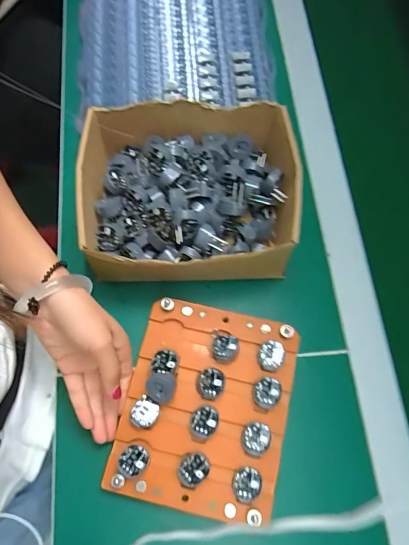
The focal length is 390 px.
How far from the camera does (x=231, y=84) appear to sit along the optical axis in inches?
19.85

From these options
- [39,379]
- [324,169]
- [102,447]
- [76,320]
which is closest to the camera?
[76,320]

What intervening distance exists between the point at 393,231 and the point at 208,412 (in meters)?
0.758

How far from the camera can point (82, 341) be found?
11.78 inches

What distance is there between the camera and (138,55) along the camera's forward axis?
1.742ft

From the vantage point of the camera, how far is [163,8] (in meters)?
0.562

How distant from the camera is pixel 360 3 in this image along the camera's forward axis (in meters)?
1.083

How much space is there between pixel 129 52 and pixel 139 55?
0.012 metres

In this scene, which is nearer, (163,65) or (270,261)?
(270,261)

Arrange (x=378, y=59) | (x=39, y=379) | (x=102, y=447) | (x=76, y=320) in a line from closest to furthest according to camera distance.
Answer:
(x=76, y=320) < (x=102, y=447) < (x=39, y=379) < (x=378, y=59)

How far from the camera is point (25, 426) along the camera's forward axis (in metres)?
0.354

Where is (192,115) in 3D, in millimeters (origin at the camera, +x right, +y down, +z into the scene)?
(-17, -161, 451)

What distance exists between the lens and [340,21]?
115.7 cm

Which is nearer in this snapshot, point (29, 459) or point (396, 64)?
point (29, 459)

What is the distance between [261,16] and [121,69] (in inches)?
7.61

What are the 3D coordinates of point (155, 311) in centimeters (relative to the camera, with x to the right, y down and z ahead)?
(-5.1, 4.5, 38.5)

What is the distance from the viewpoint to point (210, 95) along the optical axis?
49.8 centimetres

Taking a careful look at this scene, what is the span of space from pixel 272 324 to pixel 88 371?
0.183m

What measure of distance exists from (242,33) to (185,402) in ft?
1.521

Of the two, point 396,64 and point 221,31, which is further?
point 396,64

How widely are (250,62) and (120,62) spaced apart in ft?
0.521

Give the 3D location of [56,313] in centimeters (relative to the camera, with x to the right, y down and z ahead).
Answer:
(-11.9, 3.7, 29.7)

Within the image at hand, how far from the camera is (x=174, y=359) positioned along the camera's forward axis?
35.7 cm
